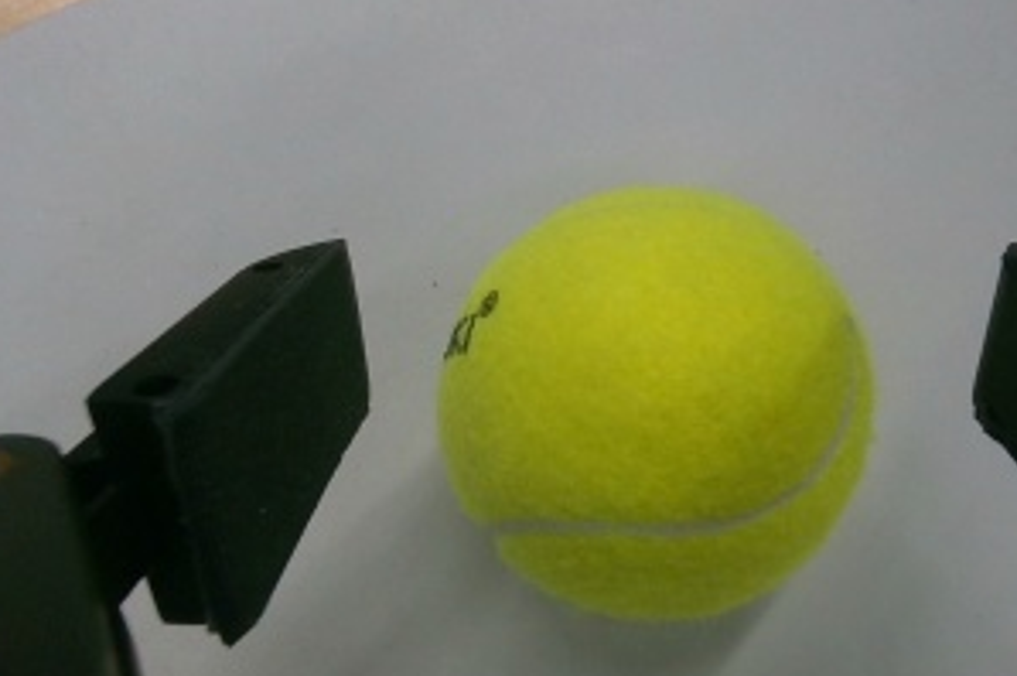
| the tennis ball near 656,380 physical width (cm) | 6.0 |
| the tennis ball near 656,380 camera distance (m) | 0.087 |
